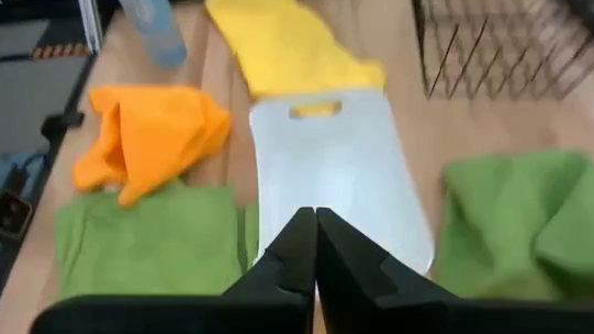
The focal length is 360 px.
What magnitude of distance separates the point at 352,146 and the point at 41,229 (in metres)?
0.366

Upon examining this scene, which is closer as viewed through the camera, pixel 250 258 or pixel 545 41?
pixel 250 258

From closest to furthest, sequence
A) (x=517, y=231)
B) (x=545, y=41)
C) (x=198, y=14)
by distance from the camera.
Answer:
(x=517, y=231)
(x=545, y=41)
(x=198, y=14)

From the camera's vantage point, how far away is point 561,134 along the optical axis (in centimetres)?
40.0

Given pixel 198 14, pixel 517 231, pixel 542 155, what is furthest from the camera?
pixel 198 14

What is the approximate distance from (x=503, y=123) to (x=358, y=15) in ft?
0.879

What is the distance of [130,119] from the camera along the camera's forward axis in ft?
1.136

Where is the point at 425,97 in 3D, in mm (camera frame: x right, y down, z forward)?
(159, -87, 446)

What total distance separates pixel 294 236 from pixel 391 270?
24 millimetres

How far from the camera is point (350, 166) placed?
0.395 metres

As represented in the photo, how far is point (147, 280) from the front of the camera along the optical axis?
13.10 inches

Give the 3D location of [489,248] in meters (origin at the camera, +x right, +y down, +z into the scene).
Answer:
(0.149, 0.063, 0.281)

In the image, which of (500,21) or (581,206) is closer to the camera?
(581,206)

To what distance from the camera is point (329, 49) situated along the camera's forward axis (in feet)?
1.627

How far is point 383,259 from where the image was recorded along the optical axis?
7.2 centimetres

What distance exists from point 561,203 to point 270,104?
0.271 m

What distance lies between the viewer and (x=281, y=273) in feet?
0.215

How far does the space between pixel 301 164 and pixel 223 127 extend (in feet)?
0.348

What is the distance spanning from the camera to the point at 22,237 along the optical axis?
1.255ft

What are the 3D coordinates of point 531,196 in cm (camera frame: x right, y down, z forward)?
(19.6, 2.4, 30.2)

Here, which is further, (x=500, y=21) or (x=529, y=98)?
(x=500, y=21)

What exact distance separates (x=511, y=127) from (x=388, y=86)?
5.87 inches

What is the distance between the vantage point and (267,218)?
1.218 ft
